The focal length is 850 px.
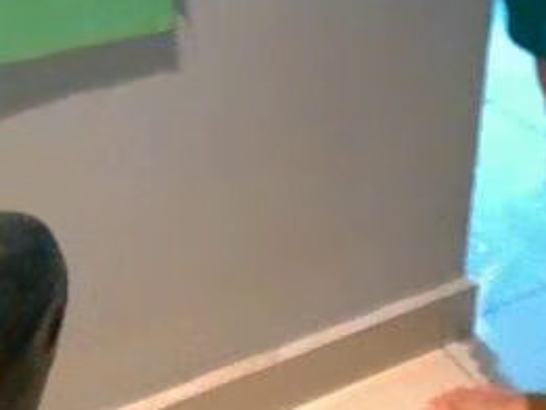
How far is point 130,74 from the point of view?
2.555 ft

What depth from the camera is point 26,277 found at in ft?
0.29

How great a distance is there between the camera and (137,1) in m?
0.74

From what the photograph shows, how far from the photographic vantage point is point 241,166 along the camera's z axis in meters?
0.88

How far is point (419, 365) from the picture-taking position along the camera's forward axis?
3.528ft

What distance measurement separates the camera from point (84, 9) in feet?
2.37

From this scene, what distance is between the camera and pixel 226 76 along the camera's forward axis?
32.34 inches

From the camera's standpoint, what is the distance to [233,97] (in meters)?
0.84
